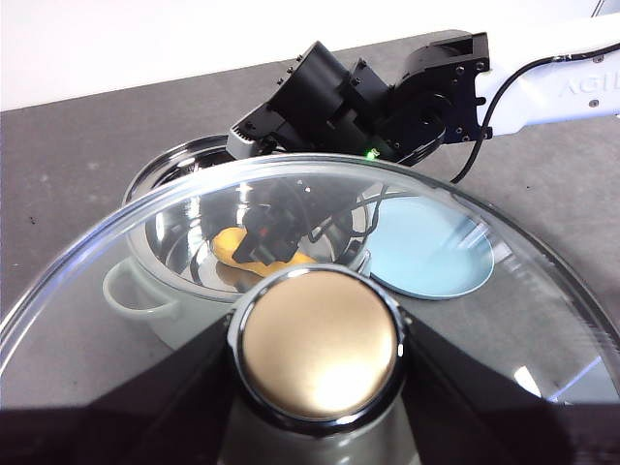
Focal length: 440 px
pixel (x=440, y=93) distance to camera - 32.9 cm
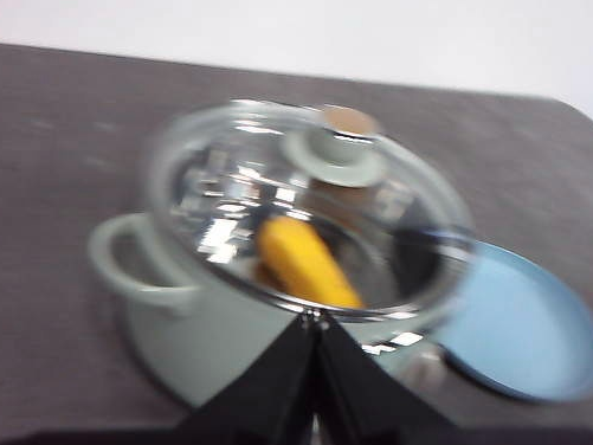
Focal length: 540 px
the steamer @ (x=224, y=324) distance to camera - 30.7 cm
